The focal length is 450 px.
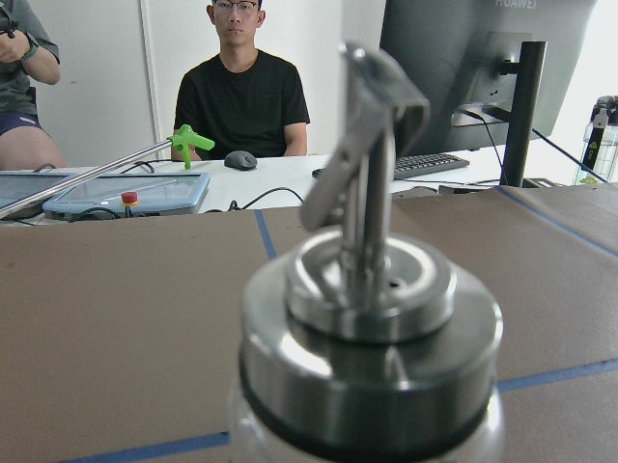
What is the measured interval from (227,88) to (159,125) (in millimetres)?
946

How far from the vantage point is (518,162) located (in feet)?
2.71

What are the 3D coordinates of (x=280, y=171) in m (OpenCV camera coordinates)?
(-0.081, -0.160, 1.215)

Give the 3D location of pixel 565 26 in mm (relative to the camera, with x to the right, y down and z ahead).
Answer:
(490, -392, 854)

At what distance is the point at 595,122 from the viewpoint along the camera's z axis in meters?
0.88

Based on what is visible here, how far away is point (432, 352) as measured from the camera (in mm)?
158

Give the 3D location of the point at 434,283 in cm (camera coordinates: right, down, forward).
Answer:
(4.7, 2.0, 17.0)

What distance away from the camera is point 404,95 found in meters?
0.15

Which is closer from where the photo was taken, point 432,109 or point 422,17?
point 422,17

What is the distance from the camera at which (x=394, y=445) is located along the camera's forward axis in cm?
15.3

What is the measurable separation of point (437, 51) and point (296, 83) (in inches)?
39.75

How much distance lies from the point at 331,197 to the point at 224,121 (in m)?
1.57

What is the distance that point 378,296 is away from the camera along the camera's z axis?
6.33 inches

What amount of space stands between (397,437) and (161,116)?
251.8cm

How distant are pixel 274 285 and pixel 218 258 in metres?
0.34

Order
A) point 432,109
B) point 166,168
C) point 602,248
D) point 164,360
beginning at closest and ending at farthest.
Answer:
point 164,360 < point 602,248 < point 432,109 < point 166,168

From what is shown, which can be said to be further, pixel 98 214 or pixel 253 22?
pixel 253 22

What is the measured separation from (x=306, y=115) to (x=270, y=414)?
165.1 centimetres

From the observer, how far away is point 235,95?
1652 millimetres

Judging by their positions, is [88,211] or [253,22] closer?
[88,211]

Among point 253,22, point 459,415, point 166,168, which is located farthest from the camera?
point 253,22

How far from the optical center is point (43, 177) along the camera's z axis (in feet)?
3.43

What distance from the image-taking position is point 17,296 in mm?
434
